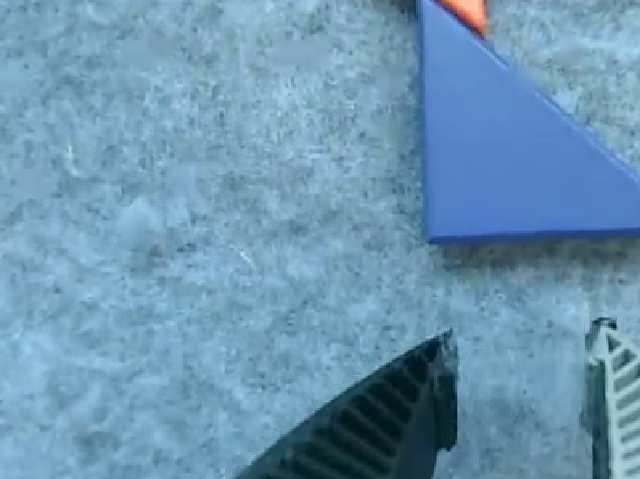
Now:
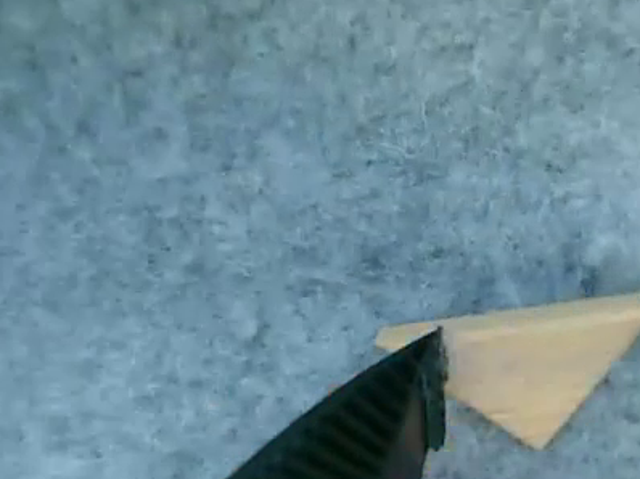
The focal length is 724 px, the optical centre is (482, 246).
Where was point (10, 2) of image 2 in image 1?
out of view
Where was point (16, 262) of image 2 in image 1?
out of view
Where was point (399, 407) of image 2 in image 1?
on the gripper
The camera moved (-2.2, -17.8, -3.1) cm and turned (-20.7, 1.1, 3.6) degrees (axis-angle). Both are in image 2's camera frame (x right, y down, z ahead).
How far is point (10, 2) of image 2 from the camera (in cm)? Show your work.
Same point in image 1: out of view, so can't triangulate
Depth by eye ≈ 12.1 cm
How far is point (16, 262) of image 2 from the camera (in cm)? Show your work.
Same point in image 1: out of view, so can't triangulate
Depth by eye ≈ 13.2 cm
